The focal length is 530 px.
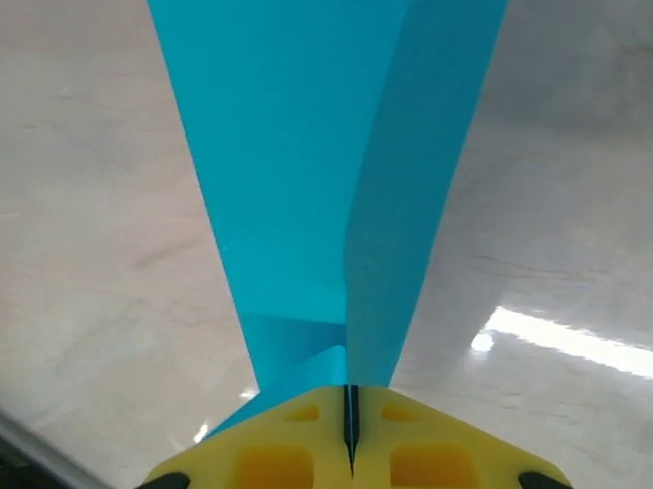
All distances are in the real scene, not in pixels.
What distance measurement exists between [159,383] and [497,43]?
233 millimetres

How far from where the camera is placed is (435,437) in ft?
0.23

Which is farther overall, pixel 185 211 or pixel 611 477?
pixel 185 211

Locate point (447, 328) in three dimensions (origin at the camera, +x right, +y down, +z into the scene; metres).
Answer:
(0.040, 0.028, 0.174)

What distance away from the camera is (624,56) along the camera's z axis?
0.399 feet

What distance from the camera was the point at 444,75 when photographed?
0.13 metres

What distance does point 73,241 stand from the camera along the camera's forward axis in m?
0.28

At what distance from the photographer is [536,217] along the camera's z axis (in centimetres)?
14.6

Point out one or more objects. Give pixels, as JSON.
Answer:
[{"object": "plane", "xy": [324, 124]}]

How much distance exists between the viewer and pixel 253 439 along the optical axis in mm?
73

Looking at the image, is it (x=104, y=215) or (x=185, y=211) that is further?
(x=104, y=215)

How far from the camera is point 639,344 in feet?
0.47

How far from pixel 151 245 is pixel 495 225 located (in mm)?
162

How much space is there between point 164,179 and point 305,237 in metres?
0.12

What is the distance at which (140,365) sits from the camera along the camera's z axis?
0.28 metres

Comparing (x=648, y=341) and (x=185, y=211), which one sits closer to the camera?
(x=648, y=341)

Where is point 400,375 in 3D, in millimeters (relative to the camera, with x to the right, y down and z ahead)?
(27, 47, 190)
